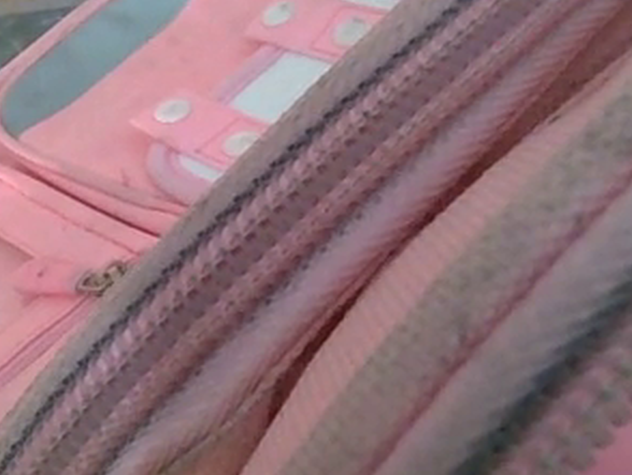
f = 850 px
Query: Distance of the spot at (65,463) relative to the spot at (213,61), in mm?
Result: 262
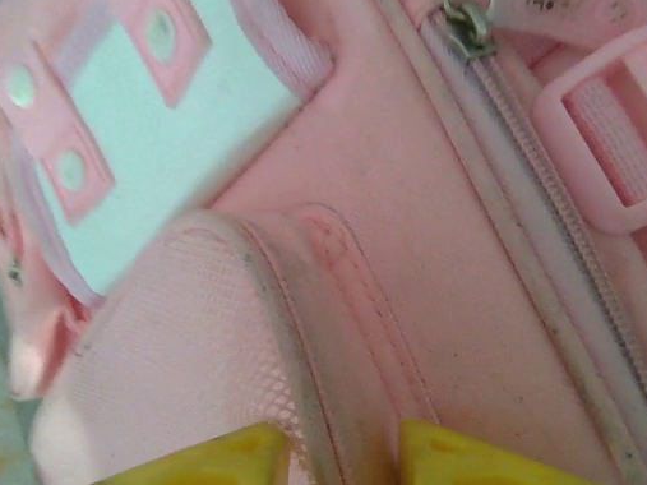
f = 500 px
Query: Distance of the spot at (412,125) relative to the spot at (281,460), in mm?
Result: 68
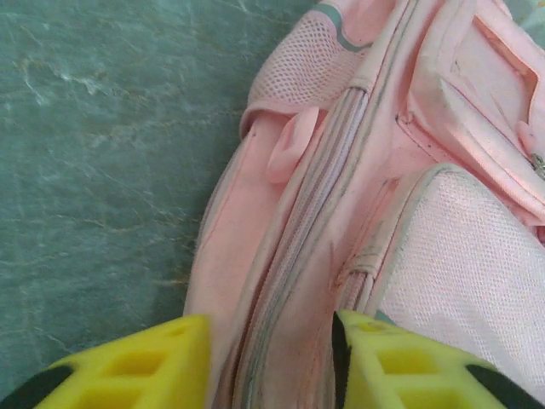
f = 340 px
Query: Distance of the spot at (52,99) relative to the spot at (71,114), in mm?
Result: 12
